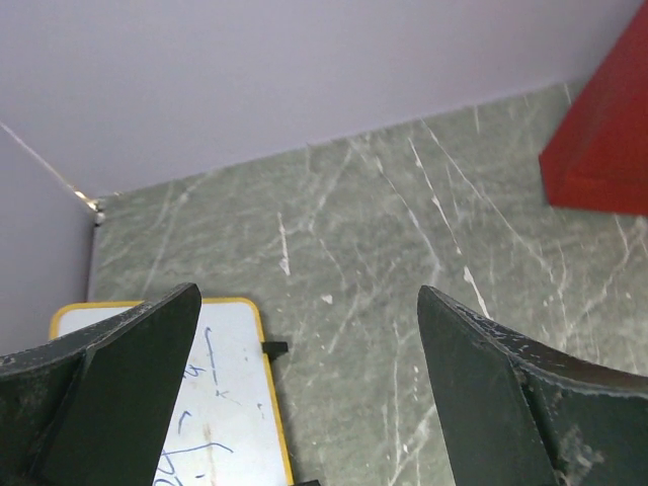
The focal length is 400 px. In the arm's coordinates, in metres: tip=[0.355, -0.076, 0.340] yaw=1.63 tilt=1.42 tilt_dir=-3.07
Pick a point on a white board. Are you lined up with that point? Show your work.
White board: at (226, 440)
Where the gripper would land if it went straight down: (362, 422)
Offset right in the image: about -0.132 m
Offset up in the image: about -0.023 m
Image right, in the arm's axes = (cos(yaw), sin(yaw)) = (cos(1.63), sin(1.63)) = (-0.059, 0.998)
Image up, in the arm's axes = (-sin(yaw), cos(yaw)) = (-0.998, -0.059)
Move = offset right * image right + offset up * image up = -0.132 * (-0.059, 0.998) + (-0.023) * (-0.998, -0.059) = (0.031, -0.130) m
Target = tip + move = (0.355, -0.076) + (0.031, -0.130) = (0.386, -0.206) m
Length of the move = sqrt(0.031^2 + (-0.130)^2) = 0.134 m
Lined up (within 0.02 m)? 0.134 >= 0.02, so no
